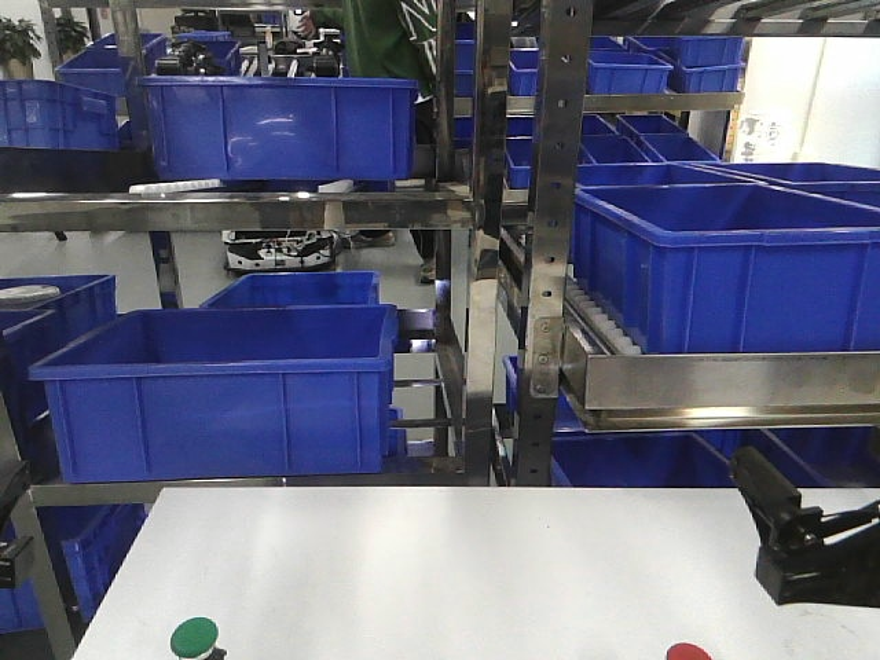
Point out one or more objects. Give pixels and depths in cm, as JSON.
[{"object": "blue bin top shelf", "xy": [201, 127], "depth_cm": 119.3}]
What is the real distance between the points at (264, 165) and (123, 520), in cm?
73.9
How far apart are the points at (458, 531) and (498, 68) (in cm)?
53.4
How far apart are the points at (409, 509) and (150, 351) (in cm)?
66.3
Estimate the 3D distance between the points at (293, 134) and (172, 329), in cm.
41.7
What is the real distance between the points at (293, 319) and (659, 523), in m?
0.72
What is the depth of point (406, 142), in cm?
121.5
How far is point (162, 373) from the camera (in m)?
0.91
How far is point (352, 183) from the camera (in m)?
1.19
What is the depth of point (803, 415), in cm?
87.4
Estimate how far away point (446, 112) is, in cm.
147.9
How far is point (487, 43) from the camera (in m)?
0.75
